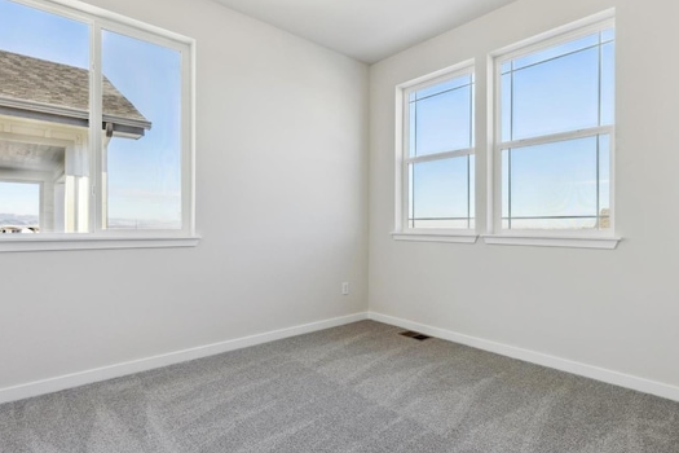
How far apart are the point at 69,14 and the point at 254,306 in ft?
7.74

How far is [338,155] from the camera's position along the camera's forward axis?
401cm

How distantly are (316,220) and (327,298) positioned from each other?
0.77 meters

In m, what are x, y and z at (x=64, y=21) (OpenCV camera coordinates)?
(-1.73, -1.29, 2.65)

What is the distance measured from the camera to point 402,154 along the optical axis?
403 cm

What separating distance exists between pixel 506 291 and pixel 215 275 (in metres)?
2.29

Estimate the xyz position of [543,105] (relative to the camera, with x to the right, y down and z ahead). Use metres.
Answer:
(1.55, -0.91, 2.99)

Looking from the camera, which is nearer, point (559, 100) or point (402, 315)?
point (559, 100)

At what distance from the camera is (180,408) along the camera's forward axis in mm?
2220

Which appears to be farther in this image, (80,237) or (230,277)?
(230,277)

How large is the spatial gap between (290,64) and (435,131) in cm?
146

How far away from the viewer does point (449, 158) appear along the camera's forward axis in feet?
11.9

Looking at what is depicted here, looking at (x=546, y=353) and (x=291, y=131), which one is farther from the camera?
(x=291, y=131)

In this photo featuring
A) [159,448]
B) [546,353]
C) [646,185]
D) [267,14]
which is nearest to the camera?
[159,448]

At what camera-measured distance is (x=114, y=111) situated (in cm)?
282

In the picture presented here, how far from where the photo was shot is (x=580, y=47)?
2.79 m

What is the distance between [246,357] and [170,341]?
0.56 metres

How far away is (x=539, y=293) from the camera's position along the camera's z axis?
287 centimetres

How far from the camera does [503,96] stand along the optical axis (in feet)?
10.6

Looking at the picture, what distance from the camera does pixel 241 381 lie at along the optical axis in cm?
260

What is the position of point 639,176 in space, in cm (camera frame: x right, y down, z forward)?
(184, -30, 239)

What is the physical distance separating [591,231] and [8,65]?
3.80m

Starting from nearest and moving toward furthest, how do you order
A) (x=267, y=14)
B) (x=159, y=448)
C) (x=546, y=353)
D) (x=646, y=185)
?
(x=159, y=448)
(x=646, y=185)
(x=546, y=353)
(x=267, y=14)
